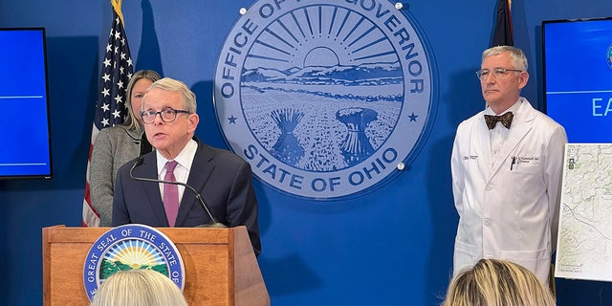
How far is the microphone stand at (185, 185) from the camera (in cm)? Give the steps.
Opposite edges: (134, 160), (227, 227)
Physical size ≈ 39.1 cm
Apparent size = √((227 − 134)² + (227 − 160)²) = 115 px
Focal length ≈ 1710 px
Depth = focal length × physical size ÷ apparent size = 1710 × 39.1 ÷ 115 = 581.4 cm
